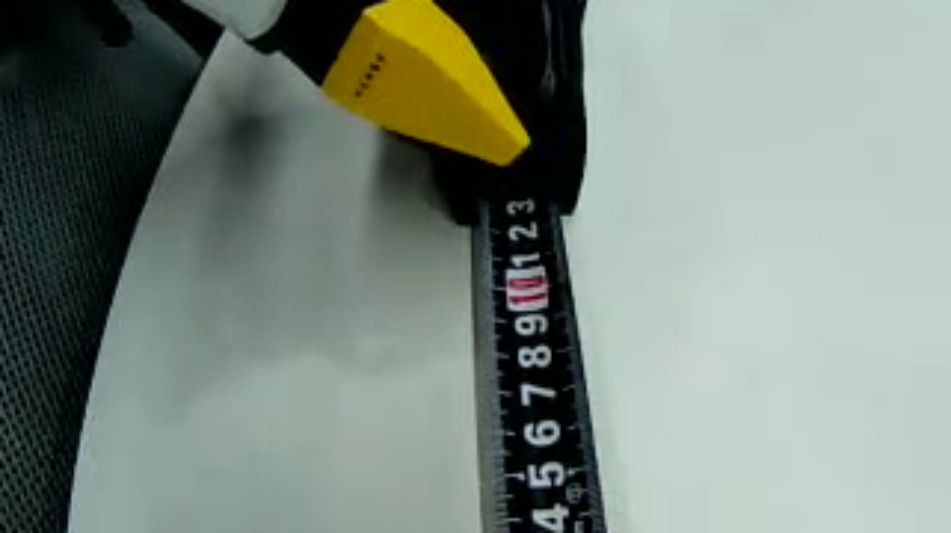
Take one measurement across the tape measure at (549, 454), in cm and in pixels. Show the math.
Actual size: about 2.4 cm
Edges: (484, 463), (593, 449)
Size in the image = sqrt((593 - 484)^2 + (463 - 449)^2) = 110 px
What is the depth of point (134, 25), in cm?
22.3
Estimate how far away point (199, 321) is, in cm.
17.7
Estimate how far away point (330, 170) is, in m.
0.203
